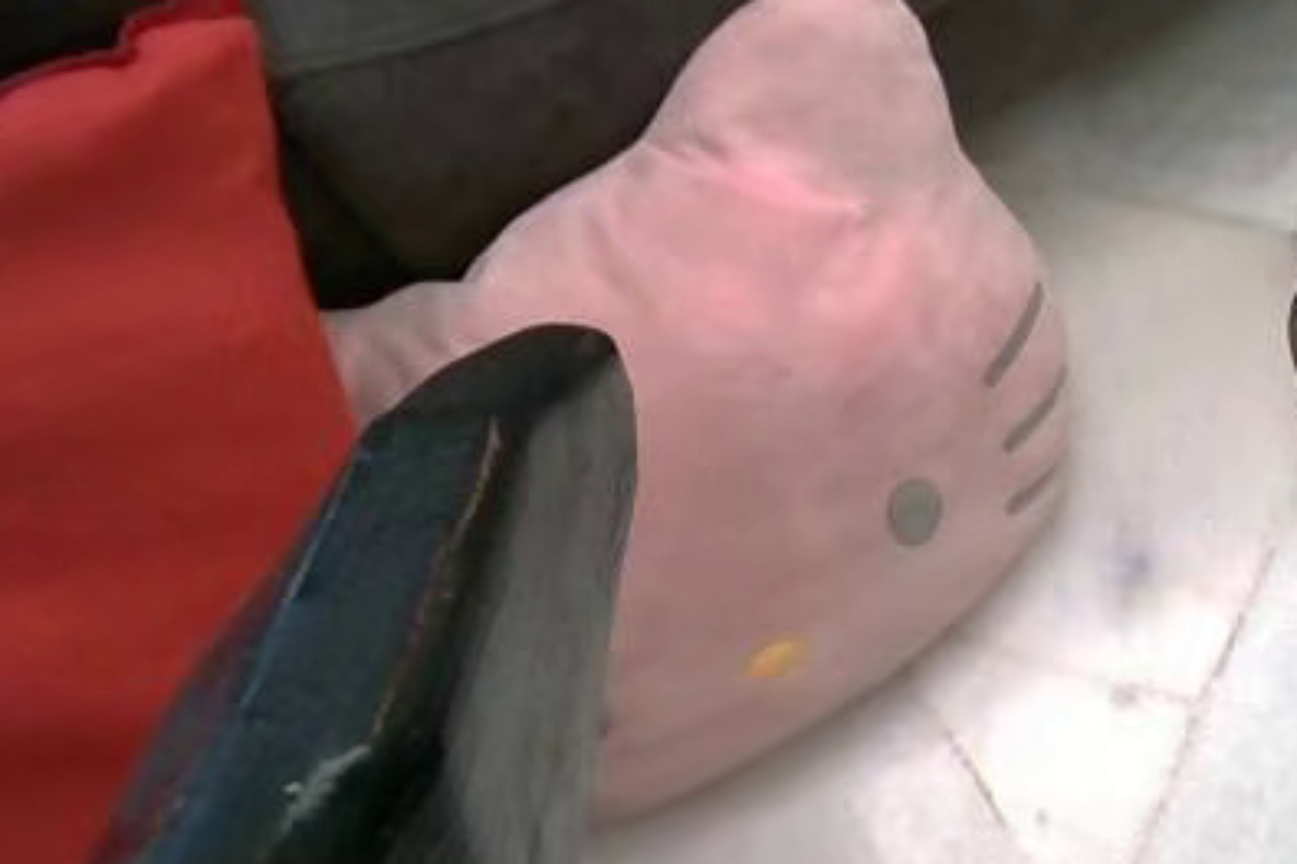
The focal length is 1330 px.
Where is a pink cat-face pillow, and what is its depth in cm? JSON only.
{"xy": [776, 379], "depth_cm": 59.5}
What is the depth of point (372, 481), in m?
0.070
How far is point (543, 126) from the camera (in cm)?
58.7
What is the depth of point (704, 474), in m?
0.596
